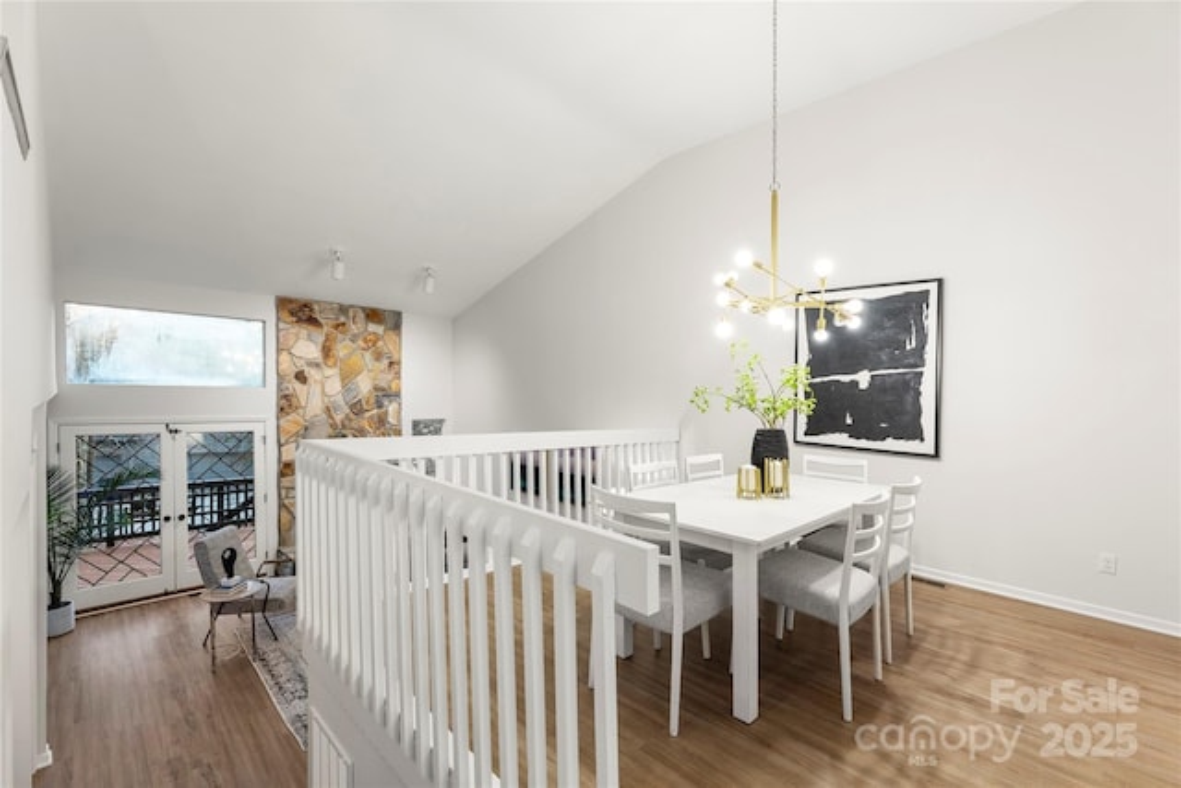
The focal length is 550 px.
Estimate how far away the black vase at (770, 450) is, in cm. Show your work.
Endpoints: (763, 428), (763, 470)
Actual size ≈ 21.9 cm
Apparent size = 470 − 428 = 42 px
Depth = focal length × actual size / apparent size = 550 × 21.9 / 42 = 286.8 cm
